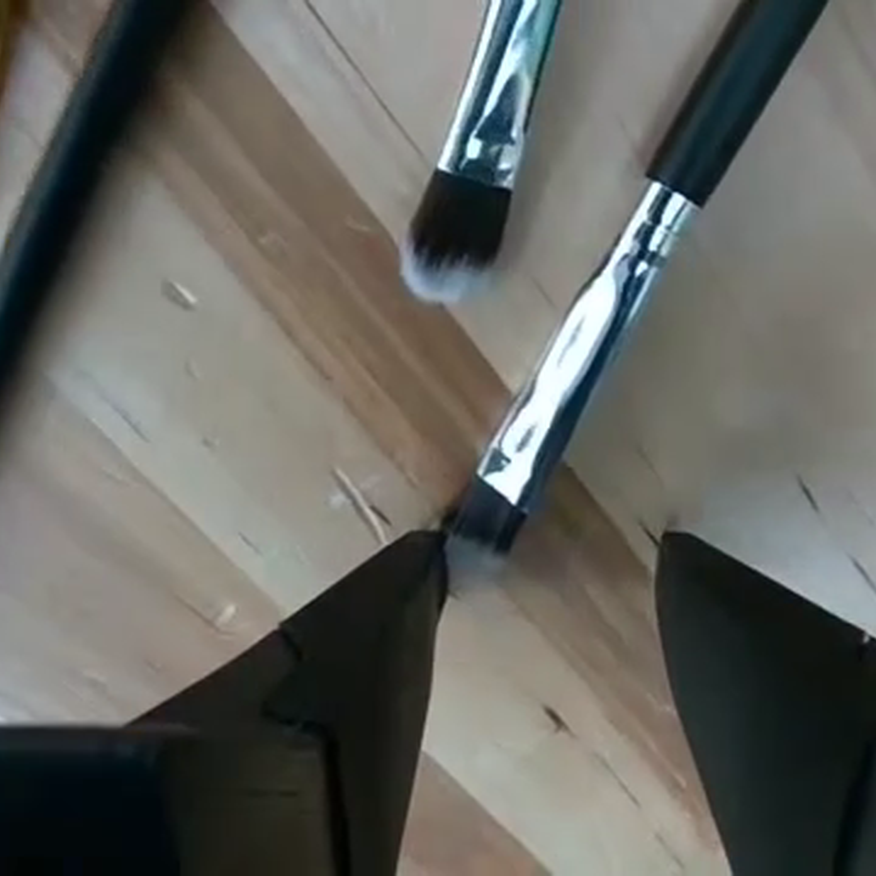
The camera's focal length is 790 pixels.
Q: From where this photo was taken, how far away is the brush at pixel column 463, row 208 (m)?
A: 0.084 meters
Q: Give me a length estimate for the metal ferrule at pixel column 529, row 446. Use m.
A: 0.040 meters
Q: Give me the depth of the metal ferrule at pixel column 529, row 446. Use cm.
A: 9.5 centimeters
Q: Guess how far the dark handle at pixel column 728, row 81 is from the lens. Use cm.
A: 8.0 centimeters
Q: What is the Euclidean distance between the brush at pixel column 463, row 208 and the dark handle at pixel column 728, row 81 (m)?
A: 0.030 meters
